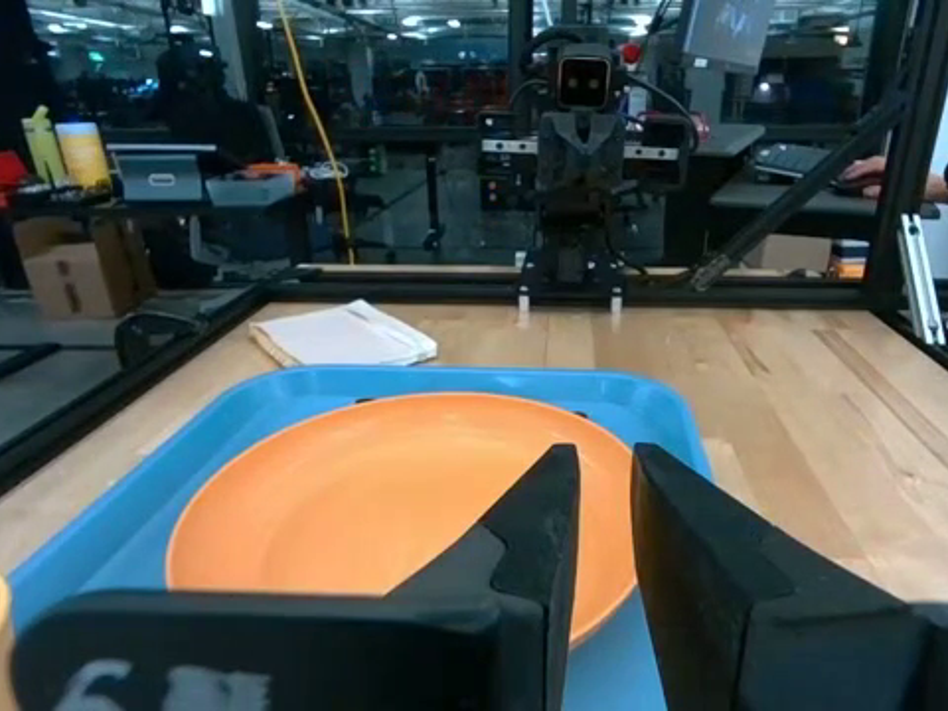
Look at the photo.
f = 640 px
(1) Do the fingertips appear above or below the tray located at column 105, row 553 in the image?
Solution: Above.
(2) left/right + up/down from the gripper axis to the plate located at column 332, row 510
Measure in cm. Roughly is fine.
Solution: left by 14 and down by 16
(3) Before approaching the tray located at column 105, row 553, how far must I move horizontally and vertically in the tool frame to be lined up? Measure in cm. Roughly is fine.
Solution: left by 25 and down by 16
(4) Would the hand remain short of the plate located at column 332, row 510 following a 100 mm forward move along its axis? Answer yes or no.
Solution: Yes.
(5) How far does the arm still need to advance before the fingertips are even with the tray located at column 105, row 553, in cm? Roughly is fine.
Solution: 19
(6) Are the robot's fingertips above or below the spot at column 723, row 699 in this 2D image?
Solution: Above.
